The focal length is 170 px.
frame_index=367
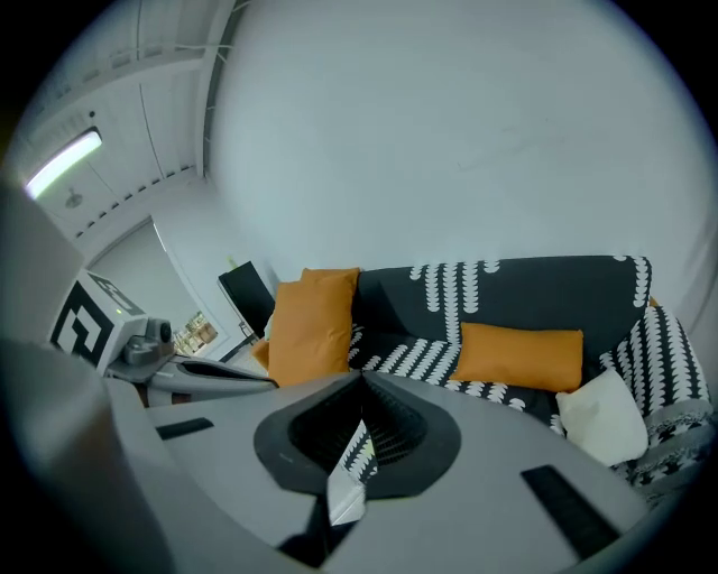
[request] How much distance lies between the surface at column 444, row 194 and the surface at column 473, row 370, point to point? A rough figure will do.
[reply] Around 52 centimetres, point to point.
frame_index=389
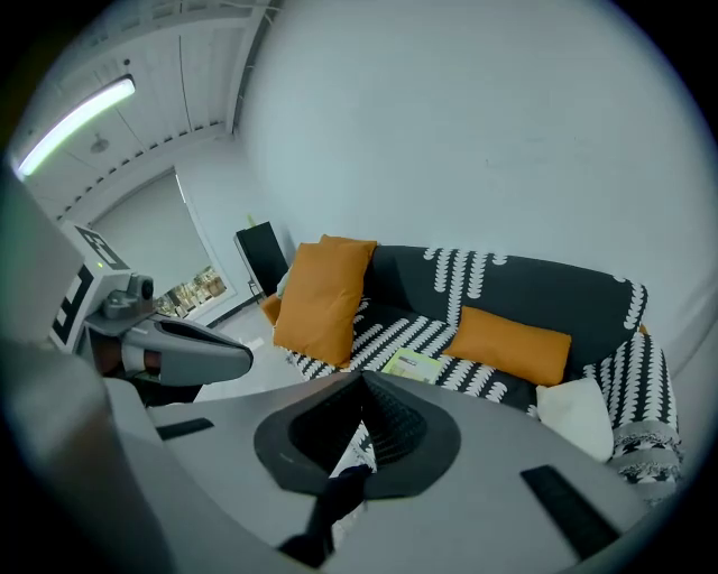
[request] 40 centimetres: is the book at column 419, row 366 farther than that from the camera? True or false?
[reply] true
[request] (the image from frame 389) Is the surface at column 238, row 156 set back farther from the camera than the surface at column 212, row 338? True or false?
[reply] true
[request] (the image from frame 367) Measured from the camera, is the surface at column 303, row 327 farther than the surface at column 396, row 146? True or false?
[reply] true
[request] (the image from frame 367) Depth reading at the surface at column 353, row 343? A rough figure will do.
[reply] About 82 centimetres.
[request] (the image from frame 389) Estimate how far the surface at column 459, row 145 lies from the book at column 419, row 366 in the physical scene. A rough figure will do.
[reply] I get 71 centimetres.
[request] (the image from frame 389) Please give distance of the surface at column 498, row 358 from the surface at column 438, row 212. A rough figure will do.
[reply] That's roughly 53 centimetres.
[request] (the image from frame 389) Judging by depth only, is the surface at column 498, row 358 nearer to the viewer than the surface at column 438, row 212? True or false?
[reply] true
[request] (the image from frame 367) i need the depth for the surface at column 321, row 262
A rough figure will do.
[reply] Around 106 centimetres.
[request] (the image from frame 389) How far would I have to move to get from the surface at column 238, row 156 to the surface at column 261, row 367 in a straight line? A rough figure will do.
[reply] Close to 297 centimetres.
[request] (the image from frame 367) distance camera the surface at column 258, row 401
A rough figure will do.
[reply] 6 centimetres from the camera.
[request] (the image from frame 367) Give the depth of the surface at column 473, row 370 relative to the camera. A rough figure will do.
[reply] 40 centimetres.
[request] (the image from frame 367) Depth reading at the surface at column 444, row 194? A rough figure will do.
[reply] 44 centimetres or so.
